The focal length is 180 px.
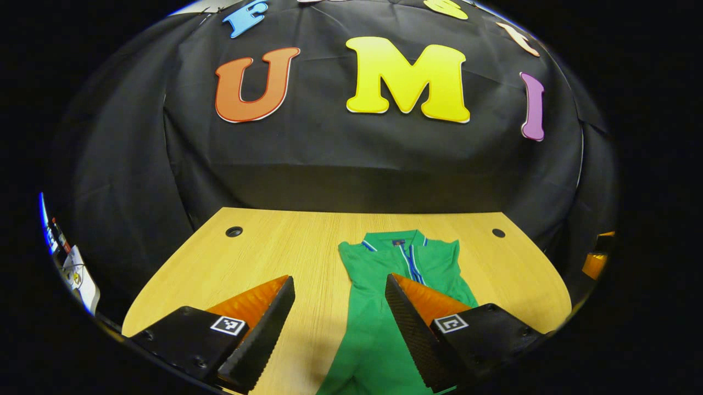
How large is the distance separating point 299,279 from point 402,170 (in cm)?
37.4

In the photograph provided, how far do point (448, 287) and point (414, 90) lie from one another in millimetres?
488

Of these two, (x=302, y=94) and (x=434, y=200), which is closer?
(x=302, y=94)

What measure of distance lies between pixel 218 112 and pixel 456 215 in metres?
0.832

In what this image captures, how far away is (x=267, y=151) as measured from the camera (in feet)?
1.359

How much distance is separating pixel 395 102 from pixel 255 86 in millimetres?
374

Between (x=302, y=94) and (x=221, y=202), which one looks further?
(x=221, y=202)

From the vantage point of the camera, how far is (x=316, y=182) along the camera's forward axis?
1.509 feet

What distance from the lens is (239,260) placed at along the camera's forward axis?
1.068ft

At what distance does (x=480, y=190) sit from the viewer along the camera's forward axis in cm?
44.9

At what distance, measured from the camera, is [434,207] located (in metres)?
0.489

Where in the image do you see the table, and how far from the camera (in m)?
(274, 247), 0.387 m

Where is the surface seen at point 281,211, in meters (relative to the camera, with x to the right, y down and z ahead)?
(-0.218, 0.041, 0.519)

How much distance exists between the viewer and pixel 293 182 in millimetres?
462

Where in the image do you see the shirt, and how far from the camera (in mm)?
[379, 328], 196 mm

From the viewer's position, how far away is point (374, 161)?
0.421 metres

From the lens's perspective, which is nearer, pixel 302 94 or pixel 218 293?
pixel 218 293

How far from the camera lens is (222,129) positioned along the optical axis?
0.376 meters

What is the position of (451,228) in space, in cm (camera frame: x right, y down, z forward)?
(28.7, 9.2, 43.7)
